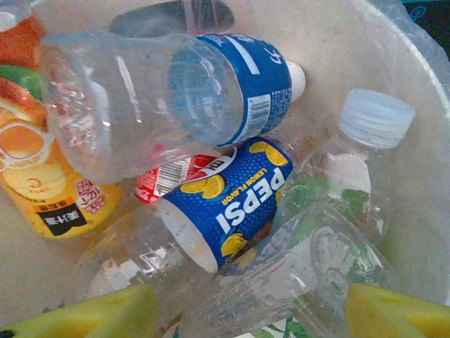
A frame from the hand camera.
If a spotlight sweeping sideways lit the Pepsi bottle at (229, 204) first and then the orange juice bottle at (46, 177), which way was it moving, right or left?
left

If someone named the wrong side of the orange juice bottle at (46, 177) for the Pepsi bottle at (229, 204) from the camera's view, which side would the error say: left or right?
left

